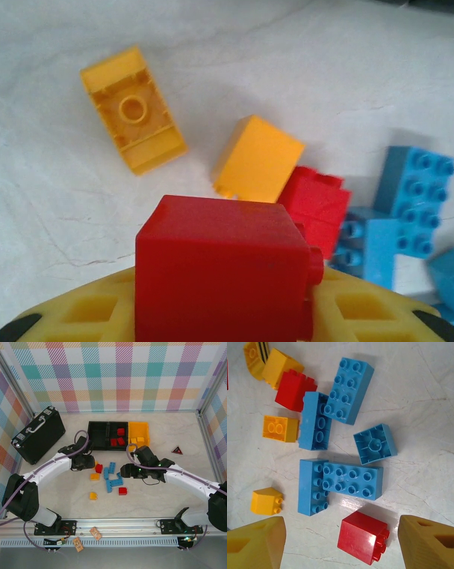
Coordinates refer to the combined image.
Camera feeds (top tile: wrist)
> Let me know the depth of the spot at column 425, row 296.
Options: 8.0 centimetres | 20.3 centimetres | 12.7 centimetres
20.3 centimetres
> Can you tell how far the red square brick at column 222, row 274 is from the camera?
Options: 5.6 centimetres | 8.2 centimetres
5.6 centimetres
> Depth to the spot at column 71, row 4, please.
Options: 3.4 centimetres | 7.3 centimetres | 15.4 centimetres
15.4 centimetres
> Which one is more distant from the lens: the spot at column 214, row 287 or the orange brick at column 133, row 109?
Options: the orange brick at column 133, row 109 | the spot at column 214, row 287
the orange brick at column 133, row 109
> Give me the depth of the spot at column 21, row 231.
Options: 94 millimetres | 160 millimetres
160 millimetres
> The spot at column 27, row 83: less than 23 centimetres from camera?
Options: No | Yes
Yes
